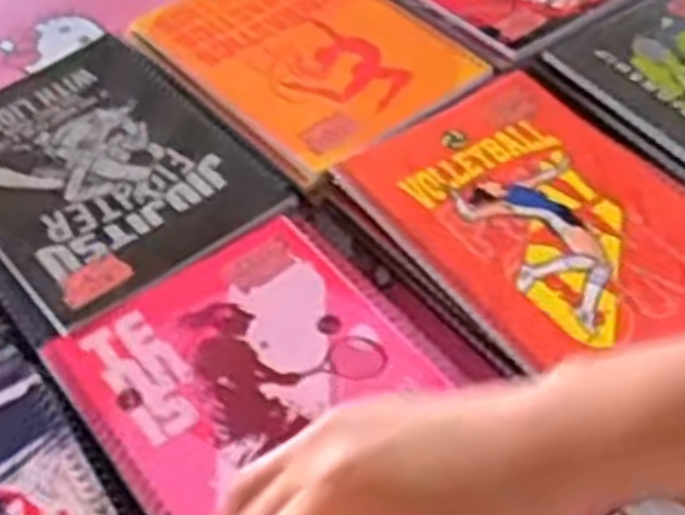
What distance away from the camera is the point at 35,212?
0.588 meters

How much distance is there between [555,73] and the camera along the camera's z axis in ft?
2.169

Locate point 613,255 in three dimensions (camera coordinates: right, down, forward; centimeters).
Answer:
(14.3, -0.2, 56.4)

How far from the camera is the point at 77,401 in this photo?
505 mm

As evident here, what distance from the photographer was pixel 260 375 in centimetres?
51.7

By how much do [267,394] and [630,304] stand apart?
18.9 centimetres

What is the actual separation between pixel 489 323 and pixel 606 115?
0.184 m

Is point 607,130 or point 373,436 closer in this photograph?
point 373,436

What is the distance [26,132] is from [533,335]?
32.4 cm

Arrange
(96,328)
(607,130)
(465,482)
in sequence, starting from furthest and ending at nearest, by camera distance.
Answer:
1. (607,130)
2. (96,328)
3. (465,482)

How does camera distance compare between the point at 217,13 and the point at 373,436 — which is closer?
the point at 373,436

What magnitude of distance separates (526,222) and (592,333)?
0.078 m

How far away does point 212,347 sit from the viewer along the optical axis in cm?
52.6

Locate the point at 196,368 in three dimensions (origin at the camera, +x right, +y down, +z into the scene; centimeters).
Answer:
(-7.1, 5.4, 51.9)

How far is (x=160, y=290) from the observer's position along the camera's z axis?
55.1 cm

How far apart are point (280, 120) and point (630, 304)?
0.230 m

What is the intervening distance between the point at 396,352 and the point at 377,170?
0.402 ft

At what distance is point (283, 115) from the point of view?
0.637 metres

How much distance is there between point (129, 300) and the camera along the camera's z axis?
0.545 meters

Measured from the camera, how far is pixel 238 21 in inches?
27.50

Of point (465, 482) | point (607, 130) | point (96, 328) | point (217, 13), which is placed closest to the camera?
point (465, 482)

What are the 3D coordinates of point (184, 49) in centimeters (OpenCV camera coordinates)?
(-10.4, -13.7, 67.9)
